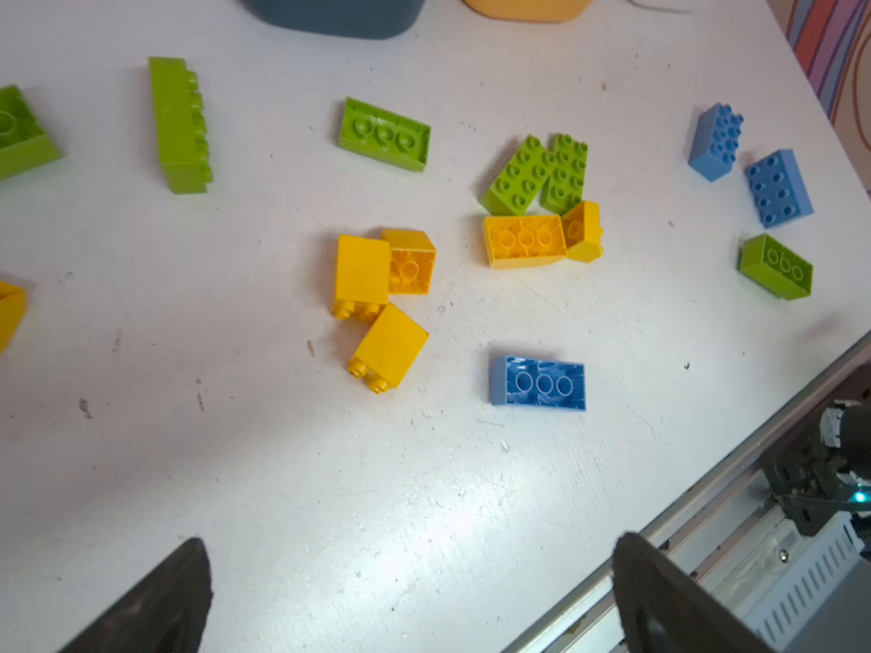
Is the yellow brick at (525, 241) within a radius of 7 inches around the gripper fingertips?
No.
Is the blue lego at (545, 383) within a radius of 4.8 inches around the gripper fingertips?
No.
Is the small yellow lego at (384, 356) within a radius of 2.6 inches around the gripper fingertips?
No.
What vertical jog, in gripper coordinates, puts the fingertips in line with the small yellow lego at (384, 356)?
Down 1.2 inches.
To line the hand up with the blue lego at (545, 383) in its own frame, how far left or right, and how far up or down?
Right 4.0 inches, down 2.7 inches.
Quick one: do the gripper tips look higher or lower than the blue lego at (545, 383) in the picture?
Lower.
